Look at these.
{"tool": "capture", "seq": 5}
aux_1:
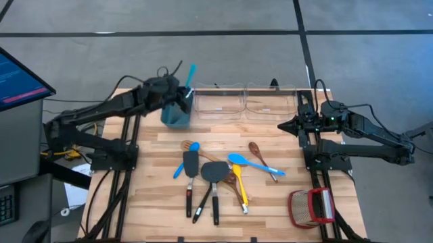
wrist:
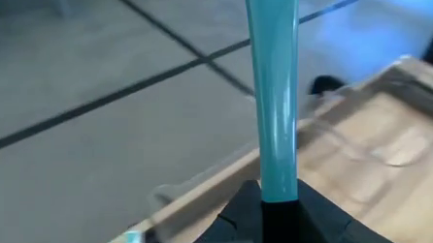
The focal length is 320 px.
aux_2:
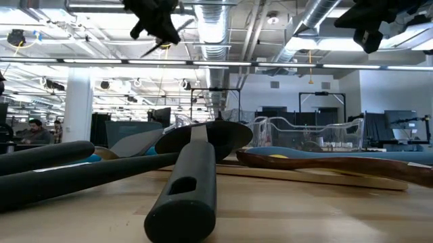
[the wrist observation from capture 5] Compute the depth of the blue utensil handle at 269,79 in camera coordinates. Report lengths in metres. Approx. 0.08 m
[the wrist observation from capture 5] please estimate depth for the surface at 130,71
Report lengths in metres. Approx. 2.16 m
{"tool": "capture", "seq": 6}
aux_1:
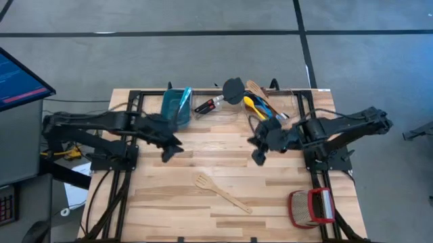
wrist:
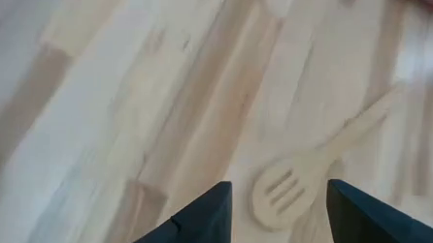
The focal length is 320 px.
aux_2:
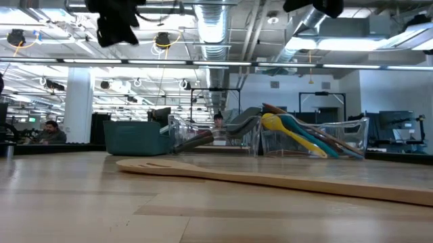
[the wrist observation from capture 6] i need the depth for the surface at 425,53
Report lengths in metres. Approx. 0.46 m
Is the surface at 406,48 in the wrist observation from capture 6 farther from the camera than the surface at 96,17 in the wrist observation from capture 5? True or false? False
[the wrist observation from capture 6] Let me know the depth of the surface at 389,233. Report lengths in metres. Approx. 0.06 m
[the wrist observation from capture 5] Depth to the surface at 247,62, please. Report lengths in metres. Approx. 2.25 m
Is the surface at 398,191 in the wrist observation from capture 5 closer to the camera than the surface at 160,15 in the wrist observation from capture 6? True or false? False
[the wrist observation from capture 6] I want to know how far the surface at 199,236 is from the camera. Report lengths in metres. Approx. 0.07 m
